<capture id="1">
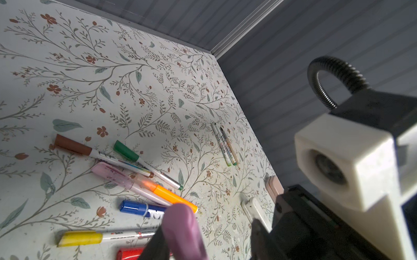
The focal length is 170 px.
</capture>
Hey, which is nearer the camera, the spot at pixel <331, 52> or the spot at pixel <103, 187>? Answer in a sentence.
The spot at pixel <103, 187> is closer to the camera.
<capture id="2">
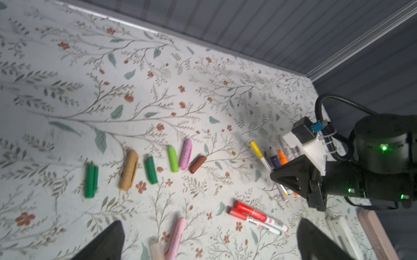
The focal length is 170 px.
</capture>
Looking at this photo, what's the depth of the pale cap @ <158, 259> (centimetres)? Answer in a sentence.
The pale cap @ <158, 259> sits about 24.2 centimeters away.
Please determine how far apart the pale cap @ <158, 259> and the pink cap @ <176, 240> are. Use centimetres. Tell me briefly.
Around 3.1 centimeters, point to point.
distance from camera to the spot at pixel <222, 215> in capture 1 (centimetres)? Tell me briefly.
39.9 centimeters or so.
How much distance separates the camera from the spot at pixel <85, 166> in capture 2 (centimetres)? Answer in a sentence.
The camera is 24.8 centimeters from the spot at pixel <85, 166> in capture 2.
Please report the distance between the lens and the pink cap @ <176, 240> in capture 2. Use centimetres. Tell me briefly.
Close to 25.7 centimeters.
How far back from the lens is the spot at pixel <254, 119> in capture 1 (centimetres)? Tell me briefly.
82.9 centimeters or so.
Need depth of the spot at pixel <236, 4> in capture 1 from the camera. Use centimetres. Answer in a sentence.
Its depth is about 62.9 centimeters.
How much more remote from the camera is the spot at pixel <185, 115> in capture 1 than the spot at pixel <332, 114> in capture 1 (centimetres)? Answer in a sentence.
The gap is 36.9 centimeters.
